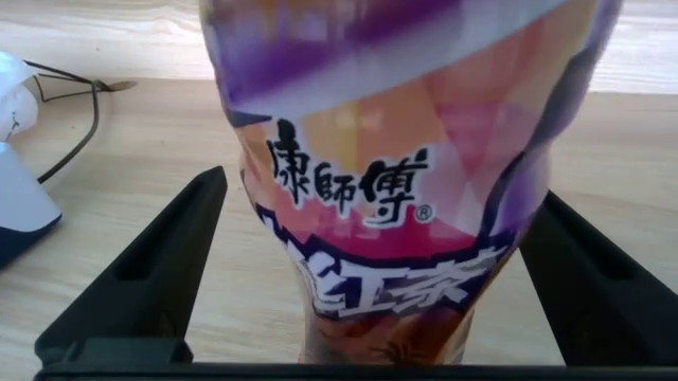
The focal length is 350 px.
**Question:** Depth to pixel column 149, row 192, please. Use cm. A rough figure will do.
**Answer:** 30

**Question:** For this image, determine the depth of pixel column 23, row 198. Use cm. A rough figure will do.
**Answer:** 24

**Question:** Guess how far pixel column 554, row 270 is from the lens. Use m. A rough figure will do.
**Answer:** 0.09

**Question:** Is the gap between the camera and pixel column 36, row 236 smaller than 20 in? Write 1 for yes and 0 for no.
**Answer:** 1

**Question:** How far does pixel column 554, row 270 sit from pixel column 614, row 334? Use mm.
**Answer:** 23

